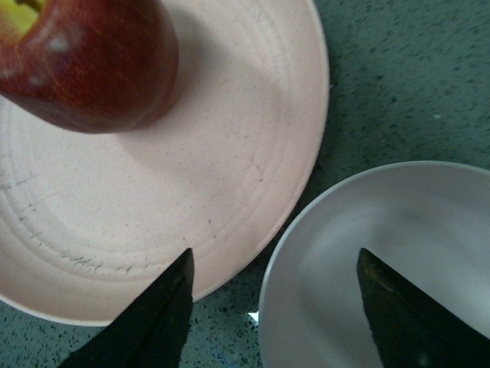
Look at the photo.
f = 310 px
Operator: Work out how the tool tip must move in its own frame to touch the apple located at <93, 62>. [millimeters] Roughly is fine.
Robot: Left: 64 mm / up: 54 mm / forward: 43 mm.
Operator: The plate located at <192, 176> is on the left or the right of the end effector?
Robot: Left.
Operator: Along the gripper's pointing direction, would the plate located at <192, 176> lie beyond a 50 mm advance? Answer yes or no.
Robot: Yes.
